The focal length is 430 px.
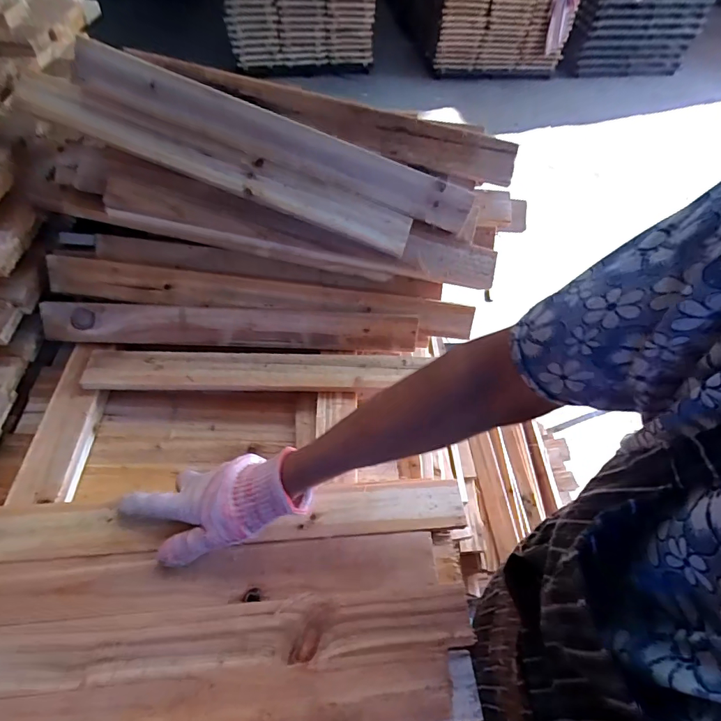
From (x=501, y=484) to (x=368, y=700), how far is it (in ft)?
2.347

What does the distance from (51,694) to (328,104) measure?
0.639m

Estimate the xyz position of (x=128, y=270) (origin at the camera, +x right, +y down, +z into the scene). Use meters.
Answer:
(-0.309, -0.119, 0.573)

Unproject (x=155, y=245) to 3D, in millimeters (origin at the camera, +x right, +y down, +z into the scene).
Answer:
(-279, -157, 585)

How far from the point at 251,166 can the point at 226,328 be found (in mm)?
211

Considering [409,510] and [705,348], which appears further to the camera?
[409,510]

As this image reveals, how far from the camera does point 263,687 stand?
1.203 ft

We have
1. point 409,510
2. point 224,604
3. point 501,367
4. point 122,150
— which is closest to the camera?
point 501,367

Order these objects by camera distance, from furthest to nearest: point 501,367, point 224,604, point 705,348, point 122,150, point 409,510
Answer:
1. point 122,150
2. point 409,510
3. point 224,604
4. point 501,367
5. point 705,348

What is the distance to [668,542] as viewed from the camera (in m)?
0.217

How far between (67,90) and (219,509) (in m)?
0.531

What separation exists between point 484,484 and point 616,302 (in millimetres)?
834

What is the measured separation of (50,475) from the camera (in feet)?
1.584

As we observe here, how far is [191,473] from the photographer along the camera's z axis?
0.460 m

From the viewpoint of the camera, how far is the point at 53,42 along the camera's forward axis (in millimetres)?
578

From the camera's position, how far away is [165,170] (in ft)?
1.737

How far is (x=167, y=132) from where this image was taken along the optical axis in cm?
51.6

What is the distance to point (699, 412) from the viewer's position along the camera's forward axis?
20.7 centimetres

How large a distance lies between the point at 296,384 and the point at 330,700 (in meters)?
0.330

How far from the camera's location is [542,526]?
0.528 metres

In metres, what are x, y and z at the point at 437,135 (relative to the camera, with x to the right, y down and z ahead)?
(0.096, -0.281, 0.537)

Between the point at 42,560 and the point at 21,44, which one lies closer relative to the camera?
the point at 42,560

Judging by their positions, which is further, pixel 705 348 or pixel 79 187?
pixel 79 187
